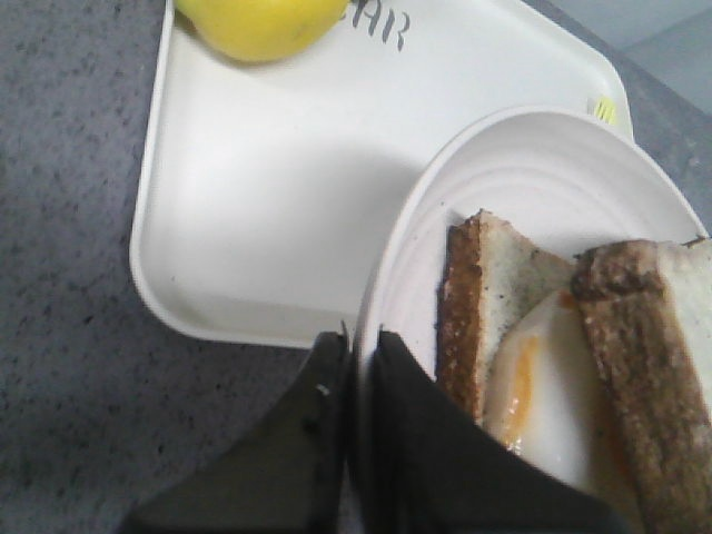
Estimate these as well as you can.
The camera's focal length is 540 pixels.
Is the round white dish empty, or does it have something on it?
The round white dish has food on it, including pieces that look like bread.
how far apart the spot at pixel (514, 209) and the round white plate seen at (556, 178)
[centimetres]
2.0 centimeters
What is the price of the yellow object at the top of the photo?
The price of the yellow object cannot be determined from the photo.
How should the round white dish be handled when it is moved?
It should be gripped firmly by the rim and kept level so that its contents do not slide off.
